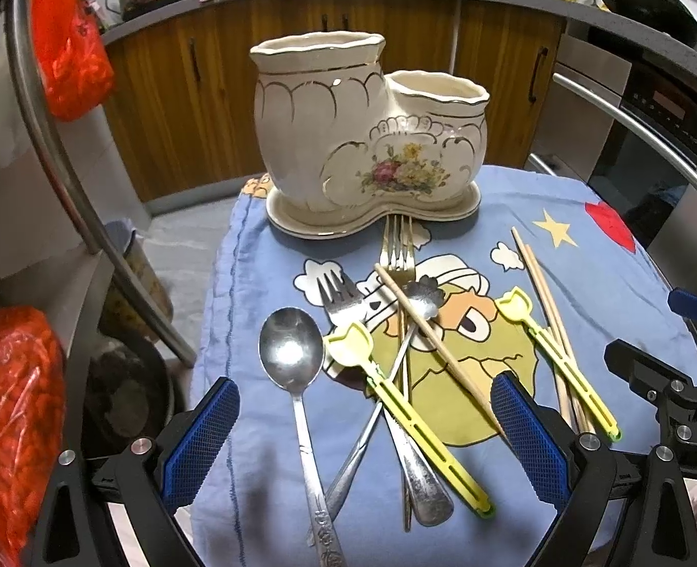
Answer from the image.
Input: What's the distance to the surface at (383, 305) from the camera position? Give it in meters. Digits only.
Output: 0.212
Input: Tell me the distance between the surface at (390, 447) and the surface at (434, 183). Give it in meters. Digits only.
Output: 0.178
Input: How much distance separates the camera from the surface at (390, 447)? Give it in meters. Digits only.
Output: 0.151
